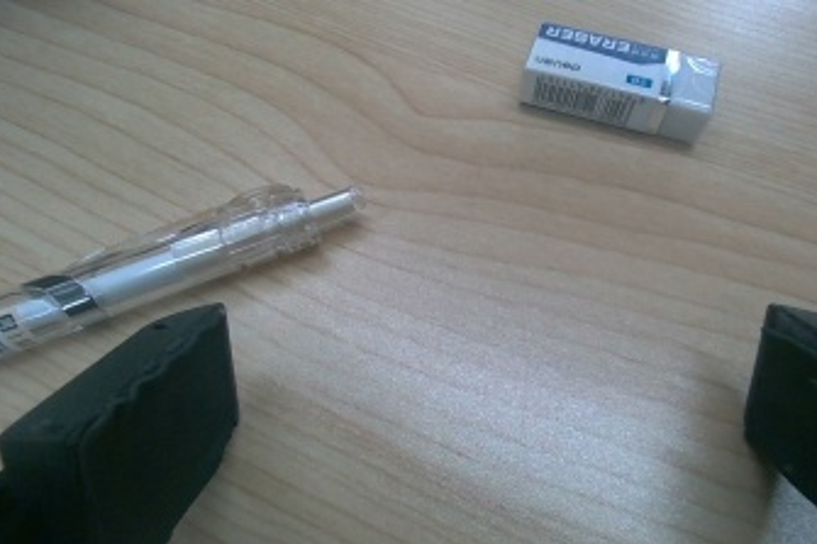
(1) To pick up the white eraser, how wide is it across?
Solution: 1.9 cm
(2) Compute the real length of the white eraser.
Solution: 4.3 cm
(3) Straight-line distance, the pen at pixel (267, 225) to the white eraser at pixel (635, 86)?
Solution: 8.6 cm
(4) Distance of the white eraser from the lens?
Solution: 12.0 cm
